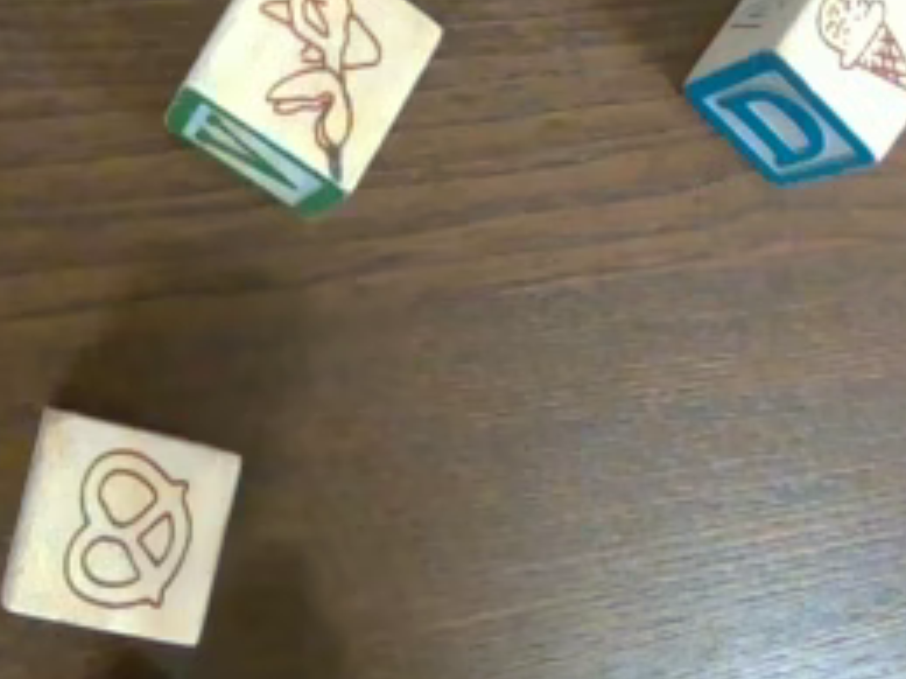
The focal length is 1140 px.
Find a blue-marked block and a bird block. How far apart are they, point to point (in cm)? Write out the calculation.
Blue-marked block: pixel (757, 99), depth ~ 20.9 cm
Bird block: pixel (820, 68), depth ~ 19.6 cm
Difference across the image ~ 0.7 cm
Depth difference = 20.9 - 19.6 = 1.3 cm
Straight-line distance = sqrt(difference across the image**2 + depth difference**2) = sqrt(0.7**2 + 1.3**2) = 1.5 cm
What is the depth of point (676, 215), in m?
0.23
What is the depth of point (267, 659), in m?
0.21
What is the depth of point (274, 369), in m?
0.20
